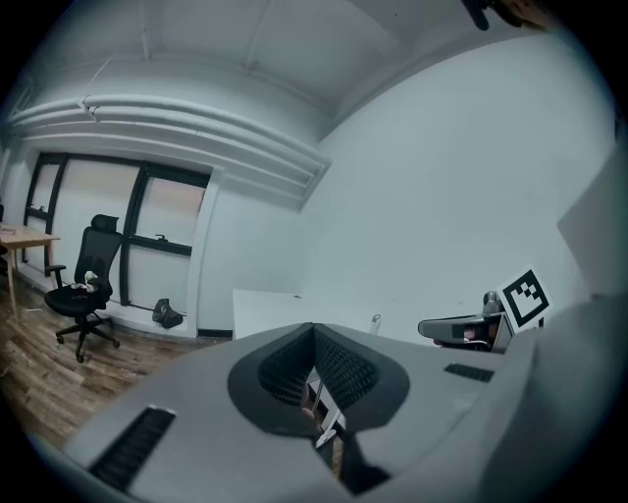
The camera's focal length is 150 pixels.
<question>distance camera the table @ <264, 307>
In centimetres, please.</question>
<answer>88 centimetres</answer>
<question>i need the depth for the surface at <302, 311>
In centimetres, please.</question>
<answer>94 centimetres</answer>
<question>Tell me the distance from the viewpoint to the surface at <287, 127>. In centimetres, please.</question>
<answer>150 centimetres</answer>
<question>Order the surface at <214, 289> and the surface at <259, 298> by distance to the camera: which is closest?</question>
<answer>the surface at <259, 298></answer>
